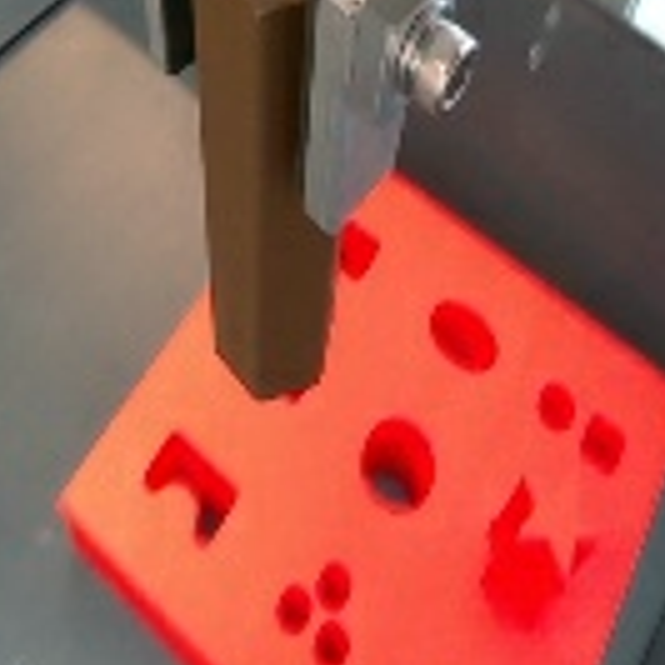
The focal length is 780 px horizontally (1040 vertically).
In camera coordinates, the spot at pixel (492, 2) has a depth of 0.406 meters.
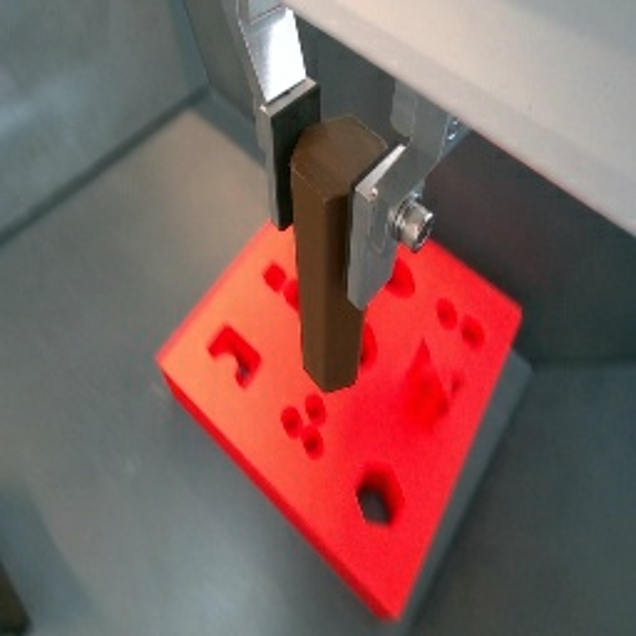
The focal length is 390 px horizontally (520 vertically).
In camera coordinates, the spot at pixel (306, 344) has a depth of 0.186 meters.
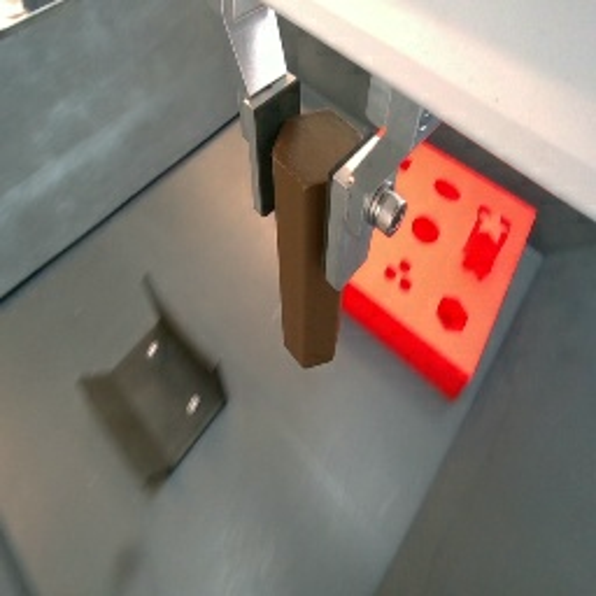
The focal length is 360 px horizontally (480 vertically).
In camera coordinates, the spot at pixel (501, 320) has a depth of 0.467 meters.
